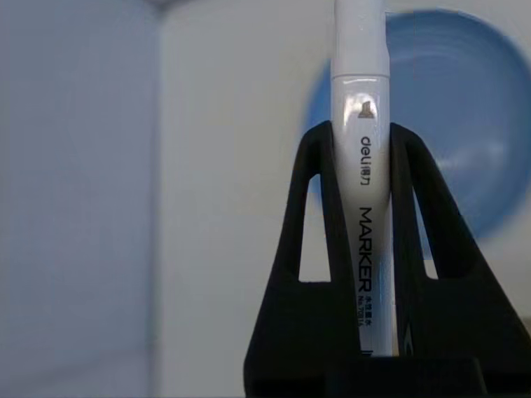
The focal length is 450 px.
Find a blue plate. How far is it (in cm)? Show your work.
Position in the image: (470, 111)
Edge pixels: (403, 13), (528, 186)
Span in the image = sqrt((528 - 403)^2 + (186 - 13)^2) = 213 px
Physical span ≈ 17.6 cm
Depth = focal length * physical span / span in the image = 450 * 17.6 / 213 = 37.2 cm
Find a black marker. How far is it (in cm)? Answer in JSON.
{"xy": [361, 111], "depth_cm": 11.3}
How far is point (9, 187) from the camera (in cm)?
38.8
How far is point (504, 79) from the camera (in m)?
0.358
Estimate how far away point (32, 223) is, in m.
0.402
